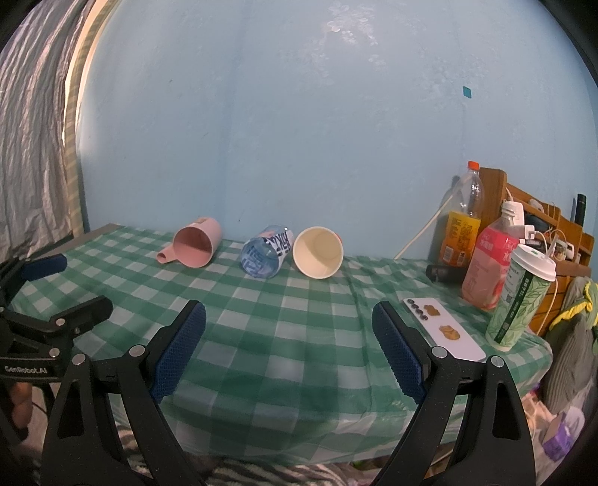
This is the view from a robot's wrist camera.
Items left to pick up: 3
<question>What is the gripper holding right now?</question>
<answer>Nothing, its jaws are empty.</answer>
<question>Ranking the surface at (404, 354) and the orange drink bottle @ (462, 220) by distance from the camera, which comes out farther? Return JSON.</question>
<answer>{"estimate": "orange drink bottle @ (462, 220)"}</answer>
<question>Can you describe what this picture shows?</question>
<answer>Open black gripper jaws face a table with a green and white checked cloth, where a pink cup, a clear bottle and a cream cup lie on their sides and more drink containers stand to the right.</answer>
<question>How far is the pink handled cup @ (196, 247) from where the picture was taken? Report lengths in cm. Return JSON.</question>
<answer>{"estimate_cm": 42.1}</answer>
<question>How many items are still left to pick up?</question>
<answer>3 items</answer>
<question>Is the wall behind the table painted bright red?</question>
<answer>No, the wall is light blue.</answer>
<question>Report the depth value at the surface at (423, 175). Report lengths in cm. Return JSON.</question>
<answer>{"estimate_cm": 45.0}</answer>
